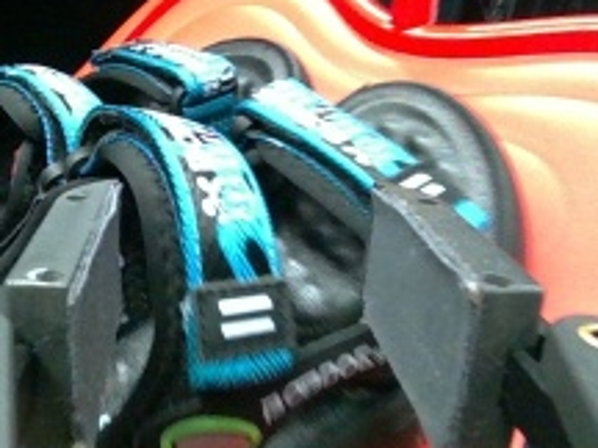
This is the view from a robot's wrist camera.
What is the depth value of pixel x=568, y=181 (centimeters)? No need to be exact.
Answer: Around 20 centimeters.
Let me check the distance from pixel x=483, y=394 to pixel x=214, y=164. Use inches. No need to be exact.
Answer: Around 3 inches.
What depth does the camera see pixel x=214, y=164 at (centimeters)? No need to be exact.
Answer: Around 13 centimeters.
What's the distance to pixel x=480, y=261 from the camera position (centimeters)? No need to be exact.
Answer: Around 8 centimeters.
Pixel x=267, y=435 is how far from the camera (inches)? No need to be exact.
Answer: Around 5 inches.
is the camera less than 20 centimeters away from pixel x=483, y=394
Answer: Yes.
